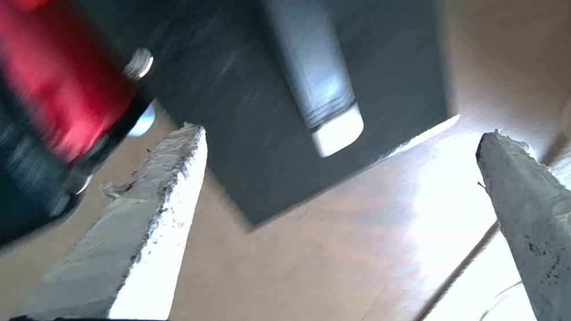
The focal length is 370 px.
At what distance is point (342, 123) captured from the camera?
0.23 metres

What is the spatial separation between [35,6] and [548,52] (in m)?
0.51

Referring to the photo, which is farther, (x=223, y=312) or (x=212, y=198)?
(x=223, y=312)

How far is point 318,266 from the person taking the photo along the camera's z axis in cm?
53.5

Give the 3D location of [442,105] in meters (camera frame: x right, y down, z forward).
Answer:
(0.105, -0.037, 0.243)

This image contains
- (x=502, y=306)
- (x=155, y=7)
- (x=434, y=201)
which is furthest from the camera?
(x=502, y=306)

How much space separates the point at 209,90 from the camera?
7.69 inches

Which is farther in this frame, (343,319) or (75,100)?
(343,319)

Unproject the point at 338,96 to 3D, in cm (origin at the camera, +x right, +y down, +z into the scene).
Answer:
(3.1, -3.7, 21.4)

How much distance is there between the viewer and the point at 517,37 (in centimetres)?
40.7

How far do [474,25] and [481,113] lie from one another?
0.393ft

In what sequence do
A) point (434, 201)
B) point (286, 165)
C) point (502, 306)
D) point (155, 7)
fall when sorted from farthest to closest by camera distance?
1. point (502, 306)
2. point (434, 201)
3. point (286, 165)
4. point (155, 7)

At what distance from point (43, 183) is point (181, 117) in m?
0.07

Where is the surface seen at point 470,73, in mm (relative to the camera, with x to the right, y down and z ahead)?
(215, -101, 418)

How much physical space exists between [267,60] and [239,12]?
27 mm

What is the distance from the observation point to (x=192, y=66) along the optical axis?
0.610 ft

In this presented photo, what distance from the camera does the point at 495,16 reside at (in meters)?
0.39

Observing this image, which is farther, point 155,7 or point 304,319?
point 304,319

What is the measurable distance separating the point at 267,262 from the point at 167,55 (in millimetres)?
373

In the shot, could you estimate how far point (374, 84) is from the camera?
0.22m

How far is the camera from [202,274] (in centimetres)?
48.0

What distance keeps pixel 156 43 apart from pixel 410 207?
436 millimetres

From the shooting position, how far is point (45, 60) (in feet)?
0.60
